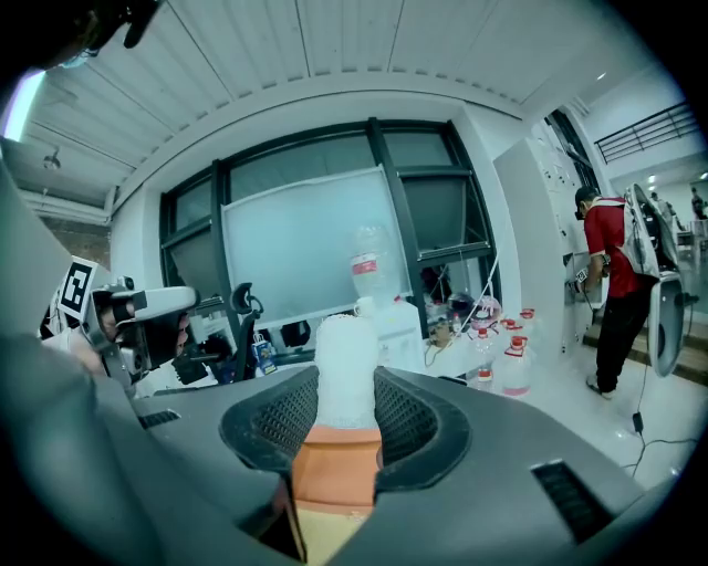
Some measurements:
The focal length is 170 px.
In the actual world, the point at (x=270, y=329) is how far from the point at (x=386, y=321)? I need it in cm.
125.2
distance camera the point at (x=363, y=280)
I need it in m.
0.858
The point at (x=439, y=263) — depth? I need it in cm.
135.4
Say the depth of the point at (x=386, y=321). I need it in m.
0.799
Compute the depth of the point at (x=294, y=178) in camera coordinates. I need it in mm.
1431
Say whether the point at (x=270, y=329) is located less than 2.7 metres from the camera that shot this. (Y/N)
Y.
